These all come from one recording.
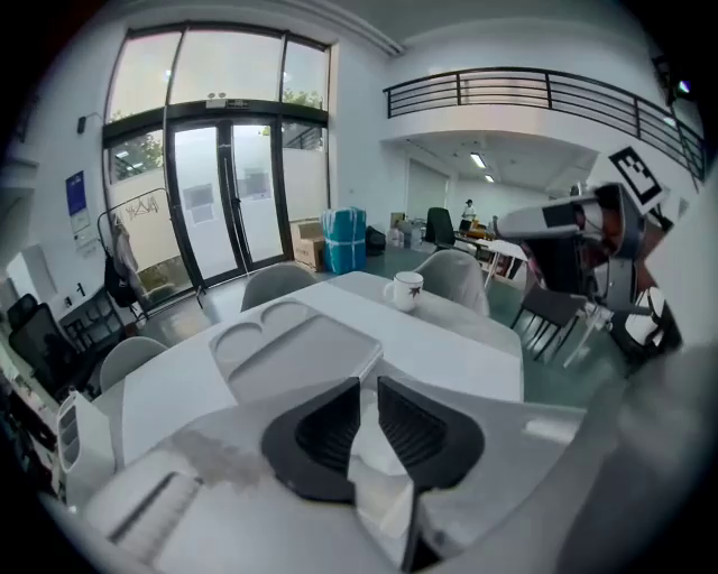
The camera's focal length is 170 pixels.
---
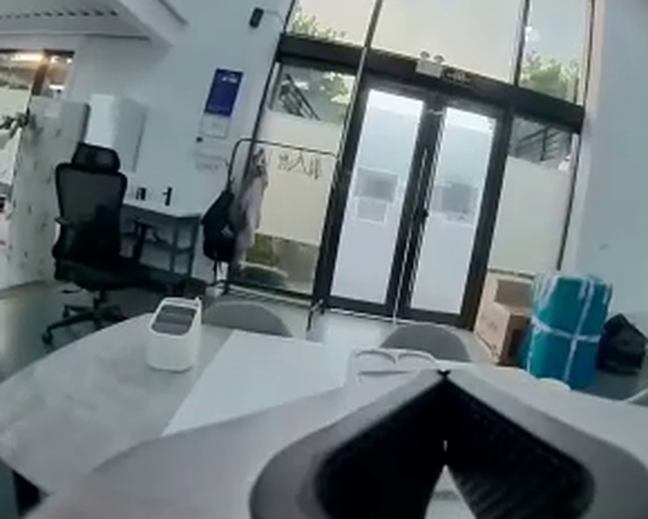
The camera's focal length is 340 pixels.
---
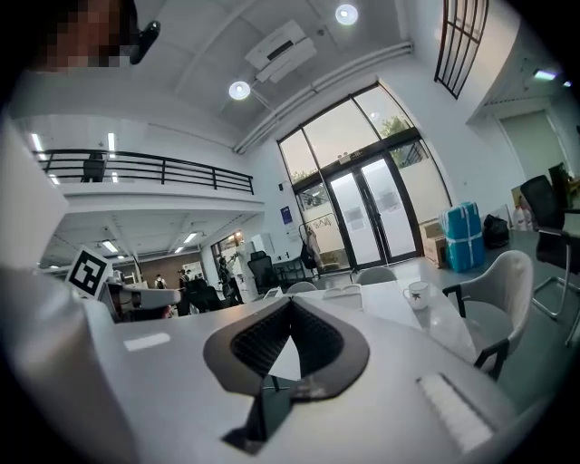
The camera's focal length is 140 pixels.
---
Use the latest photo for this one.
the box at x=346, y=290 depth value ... 0.6m
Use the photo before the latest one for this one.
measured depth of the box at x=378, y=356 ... 0.7m
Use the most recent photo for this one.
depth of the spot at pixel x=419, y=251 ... 2.2m
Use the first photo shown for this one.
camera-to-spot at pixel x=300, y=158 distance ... 2.2m
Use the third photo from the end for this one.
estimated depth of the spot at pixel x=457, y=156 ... 3.4m
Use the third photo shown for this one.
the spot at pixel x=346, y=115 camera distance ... 2.7m
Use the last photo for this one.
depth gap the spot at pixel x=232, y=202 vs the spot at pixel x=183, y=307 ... 1.4m
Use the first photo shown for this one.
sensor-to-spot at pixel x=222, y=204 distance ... 1.7m
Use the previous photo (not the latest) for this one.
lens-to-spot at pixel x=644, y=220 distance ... 2.4m
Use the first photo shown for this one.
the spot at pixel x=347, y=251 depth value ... 2.2m
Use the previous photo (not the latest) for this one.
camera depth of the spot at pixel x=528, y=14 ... 2.5m
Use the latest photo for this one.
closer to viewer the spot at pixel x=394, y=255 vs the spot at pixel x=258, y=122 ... the spot at pixel x=394, y=255
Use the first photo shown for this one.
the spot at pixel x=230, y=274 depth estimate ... 2.1m
